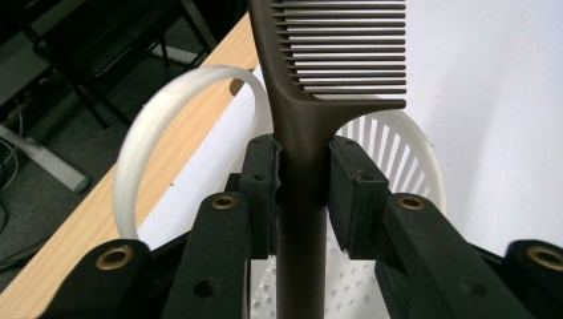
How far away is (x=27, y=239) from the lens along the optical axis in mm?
1052

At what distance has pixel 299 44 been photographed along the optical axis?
0.101 meters

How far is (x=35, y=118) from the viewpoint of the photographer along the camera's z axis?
1428 mm

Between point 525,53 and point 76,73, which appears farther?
point 76,73

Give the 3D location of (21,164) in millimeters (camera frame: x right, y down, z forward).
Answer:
(-1155, 24, 1274)

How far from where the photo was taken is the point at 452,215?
19.1 cm

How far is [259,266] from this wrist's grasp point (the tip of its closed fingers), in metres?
0.107

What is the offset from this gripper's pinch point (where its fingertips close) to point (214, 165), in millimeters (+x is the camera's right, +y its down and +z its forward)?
(-69, -1, 143)

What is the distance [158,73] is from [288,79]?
4.911 ft

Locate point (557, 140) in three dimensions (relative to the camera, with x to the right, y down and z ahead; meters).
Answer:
(0.198, -0.013, 0.204)

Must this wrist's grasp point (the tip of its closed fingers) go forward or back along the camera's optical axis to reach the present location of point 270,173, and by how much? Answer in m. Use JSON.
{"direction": "back", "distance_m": 0.029}

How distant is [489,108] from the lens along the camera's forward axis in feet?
0.753

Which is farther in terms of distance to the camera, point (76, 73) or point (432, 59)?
point (76, 73)

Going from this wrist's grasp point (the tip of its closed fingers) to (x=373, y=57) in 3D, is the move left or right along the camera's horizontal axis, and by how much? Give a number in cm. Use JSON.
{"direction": "right", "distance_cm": 2.2}

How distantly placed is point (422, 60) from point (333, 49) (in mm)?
214

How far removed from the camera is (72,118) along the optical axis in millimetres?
1367

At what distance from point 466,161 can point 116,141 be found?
4.322 feet

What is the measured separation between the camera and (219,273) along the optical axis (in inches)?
2.10

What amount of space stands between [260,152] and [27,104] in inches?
73.18

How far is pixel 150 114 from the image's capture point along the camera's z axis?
91mm

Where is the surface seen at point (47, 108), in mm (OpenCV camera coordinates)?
(-1194, -259, 1459)

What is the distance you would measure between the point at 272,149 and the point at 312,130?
0.015 meters

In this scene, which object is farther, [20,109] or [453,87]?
[20,109]

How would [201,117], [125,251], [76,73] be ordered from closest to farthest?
[125,251], [201,117], [76,73]

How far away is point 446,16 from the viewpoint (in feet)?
0.976

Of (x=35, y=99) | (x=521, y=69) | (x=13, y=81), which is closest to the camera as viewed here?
(x=521, y=69)

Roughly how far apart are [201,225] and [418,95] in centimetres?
24.3
